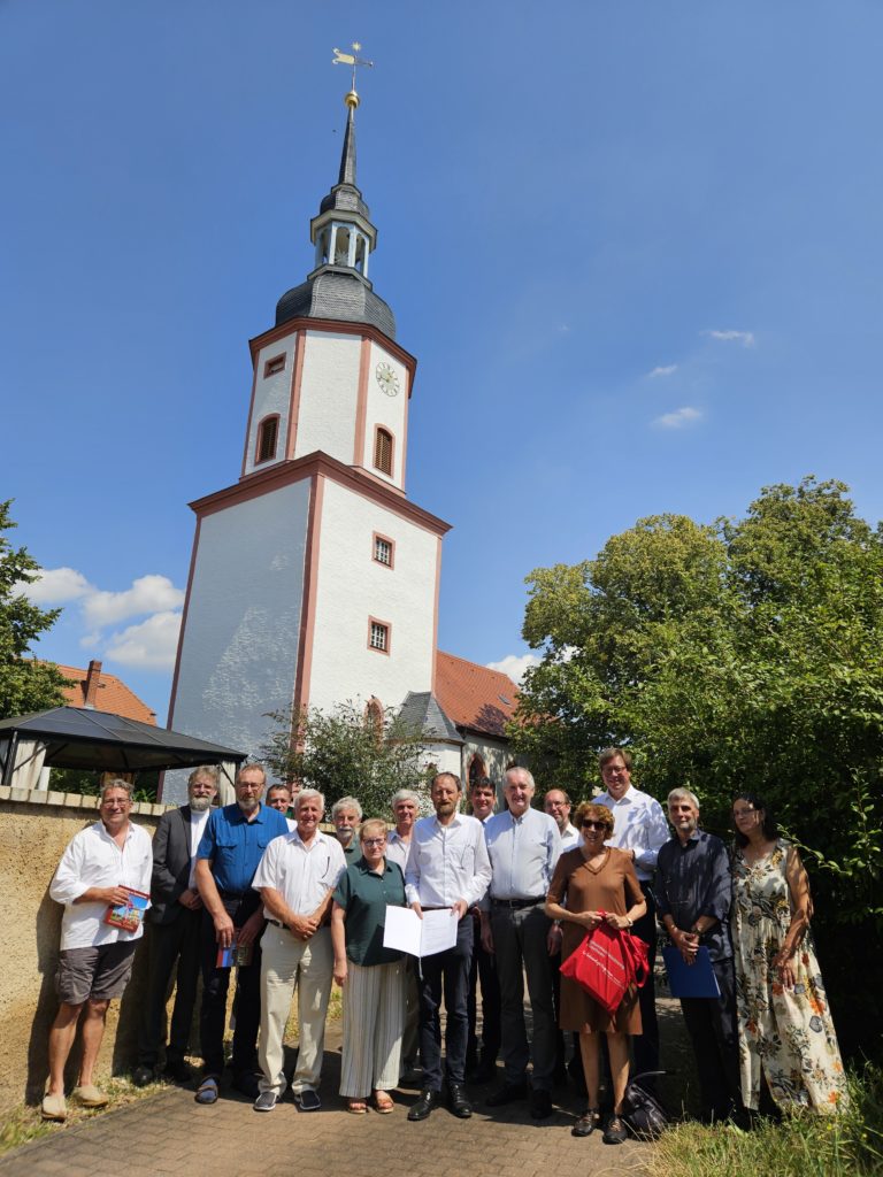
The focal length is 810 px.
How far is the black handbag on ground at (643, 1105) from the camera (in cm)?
446.5
